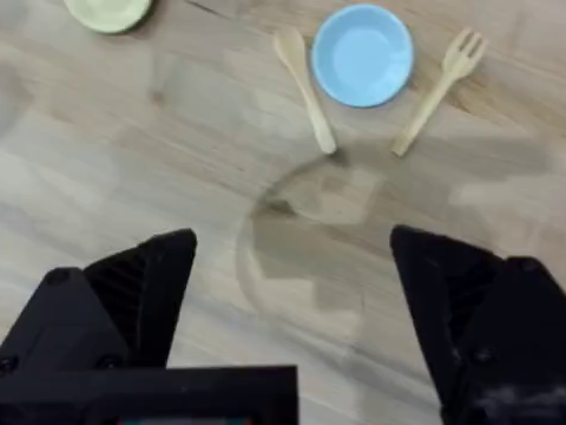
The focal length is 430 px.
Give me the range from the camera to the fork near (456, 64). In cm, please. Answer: The camera is 33.7 centimetres from the fork near (456, 64).
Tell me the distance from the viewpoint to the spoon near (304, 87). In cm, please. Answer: Close to 35.8 centimetres.
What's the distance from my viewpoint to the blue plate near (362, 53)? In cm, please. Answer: Approximately 34.4 centimetres.
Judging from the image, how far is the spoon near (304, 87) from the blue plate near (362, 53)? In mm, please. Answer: Estimated: 53 millimetres.
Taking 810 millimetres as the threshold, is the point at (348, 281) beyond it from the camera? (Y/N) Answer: N
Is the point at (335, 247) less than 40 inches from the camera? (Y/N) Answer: Y
